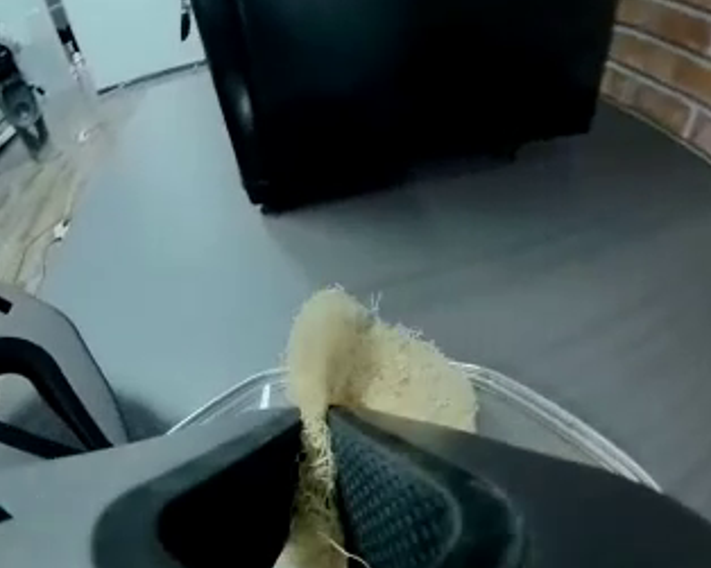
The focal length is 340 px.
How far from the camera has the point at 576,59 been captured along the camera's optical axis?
25.7 cm

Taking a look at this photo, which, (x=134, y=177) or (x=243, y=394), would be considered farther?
(x=134, y=177)

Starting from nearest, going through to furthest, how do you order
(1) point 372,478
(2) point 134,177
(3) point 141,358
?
1. (1) point 372,478
2. (3) point 141,358
3. (2) point 134,177

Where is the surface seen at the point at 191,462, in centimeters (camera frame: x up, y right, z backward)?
(-4.1, -3.5, -6.7)

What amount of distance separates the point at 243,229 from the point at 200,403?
160 mm

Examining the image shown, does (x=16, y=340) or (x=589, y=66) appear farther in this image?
(x=589, y=66)

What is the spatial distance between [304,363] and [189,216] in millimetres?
263

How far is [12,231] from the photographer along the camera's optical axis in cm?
140.3

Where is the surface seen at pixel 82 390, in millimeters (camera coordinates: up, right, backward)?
(-54, -126, -131)

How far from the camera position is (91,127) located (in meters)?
2.238

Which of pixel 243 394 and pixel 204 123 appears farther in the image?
pixel 204 123

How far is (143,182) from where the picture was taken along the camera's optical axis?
0.365 meters

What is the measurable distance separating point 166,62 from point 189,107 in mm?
3736

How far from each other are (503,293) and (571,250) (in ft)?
0.263

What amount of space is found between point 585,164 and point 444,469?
15.30 inches

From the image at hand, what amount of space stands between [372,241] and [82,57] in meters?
4.620

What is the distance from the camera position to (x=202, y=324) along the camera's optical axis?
0.229m

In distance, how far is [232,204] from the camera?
1.050 ft

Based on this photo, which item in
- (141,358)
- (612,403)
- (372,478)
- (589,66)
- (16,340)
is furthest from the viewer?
(589,66)

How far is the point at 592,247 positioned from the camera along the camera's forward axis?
0.828 ft

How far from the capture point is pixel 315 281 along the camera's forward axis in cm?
25.0

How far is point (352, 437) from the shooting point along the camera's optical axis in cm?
9.7

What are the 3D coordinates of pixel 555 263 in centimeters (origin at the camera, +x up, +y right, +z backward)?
(1.3, 15.4, -24.6)
